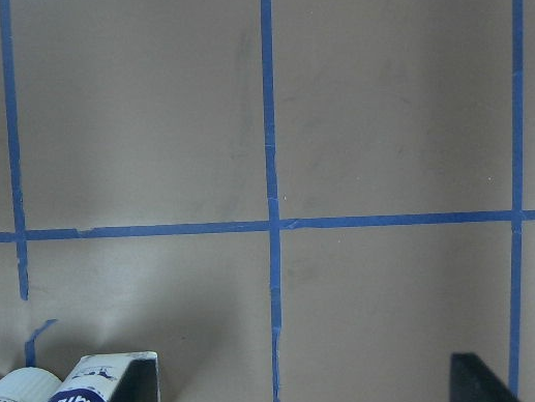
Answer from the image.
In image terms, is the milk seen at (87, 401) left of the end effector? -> yes
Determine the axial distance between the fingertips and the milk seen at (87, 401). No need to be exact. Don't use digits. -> two hundred nine millimetres
